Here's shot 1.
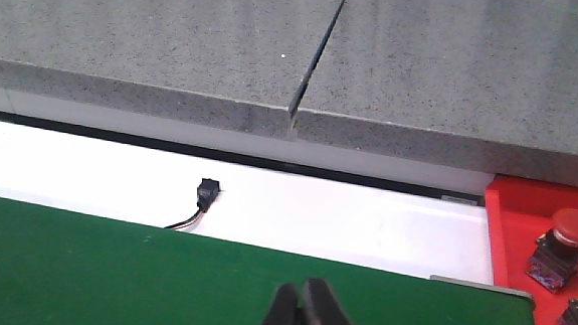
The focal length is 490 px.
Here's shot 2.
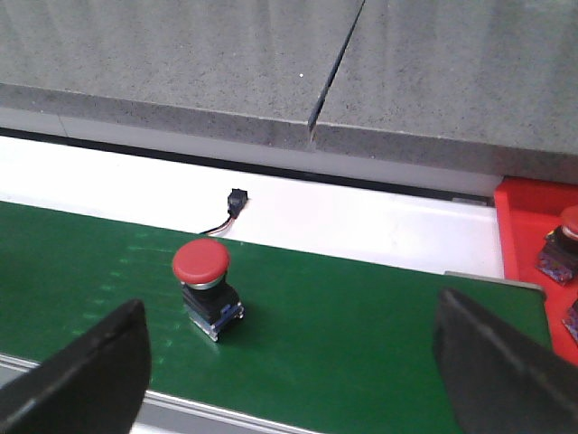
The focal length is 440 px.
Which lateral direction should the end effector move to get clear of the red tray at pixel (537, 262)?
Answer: Left.
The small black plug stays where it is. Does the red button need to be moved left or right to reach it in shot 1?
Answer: Left.
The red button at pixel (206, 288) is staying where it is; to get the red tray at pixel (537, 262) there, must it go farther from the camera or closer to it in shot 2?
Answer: Closer.
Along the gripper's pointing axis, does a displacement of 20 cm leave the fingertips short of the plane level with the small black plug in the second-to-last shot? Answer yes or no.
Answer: Yes.
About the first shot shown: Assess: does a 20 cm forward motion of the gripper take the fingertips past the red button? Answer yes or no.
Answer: No.
